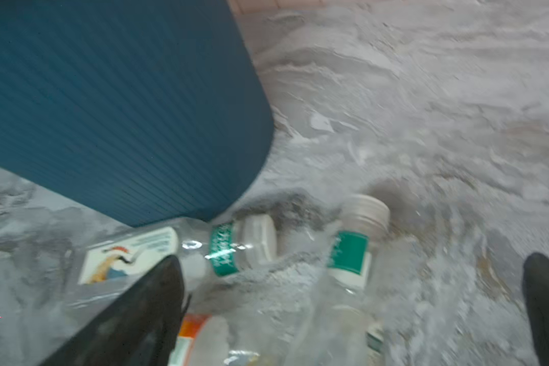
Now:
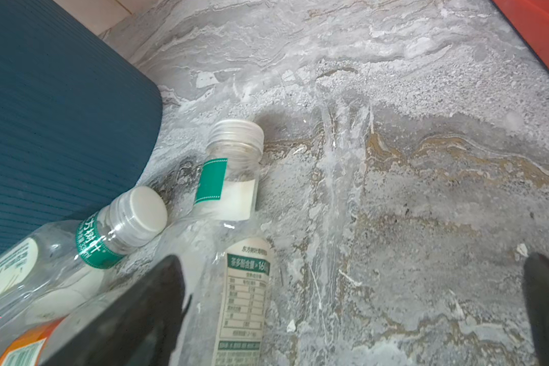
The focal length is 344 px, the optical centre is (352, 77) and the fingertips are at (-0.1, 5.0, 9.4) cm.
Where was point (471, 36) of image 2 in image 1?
out of view
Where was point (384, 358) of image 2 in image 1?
out of view
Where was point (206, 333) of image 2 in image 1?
out of view
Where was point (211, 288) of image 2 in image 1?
[354, 360]
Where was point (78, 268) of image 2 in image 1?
[203, 269]
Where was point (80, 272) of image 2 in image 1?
[202, 273]
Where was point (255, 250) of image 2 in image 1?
[379, 333]
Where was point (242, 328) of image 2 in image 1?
out of view
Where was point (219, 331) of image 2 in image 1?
out of view
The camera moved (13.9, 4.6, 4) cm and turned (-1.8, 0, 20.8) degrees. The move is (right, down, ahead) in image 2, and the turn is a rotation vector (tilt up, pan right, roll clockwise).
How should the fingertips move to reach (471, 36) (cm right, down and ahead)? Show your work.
Match in image 1: out of view, so can't triangulate
Depth ≈ 26.6 cm
Right of the camera ≈ 9.3 cm
Down from the camera ≈ -3.0 cm
Offset = (right, down, depth) - fingertips = (9.3, -3.0, 26.6) - (-0.1, 5.0, 9.4) = (9.4, -8.0, 17.2) cm
Between the fingers? no
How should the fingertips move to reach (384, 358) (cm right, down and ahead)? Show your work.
Match in image 1: out of view, so can't triangulate
Depth ≈ 18.4 cm
Right of the camera ≈ 1.8 cm
Down from the camera ≈ 14.1 cm
Offset = (right, down, depth) - fingertips = (1.8, 14.1, 18.4) - (-0.1, 5.0, 9.4) = (1.9, 9.1, 9.0) cm
Between the fingers? no
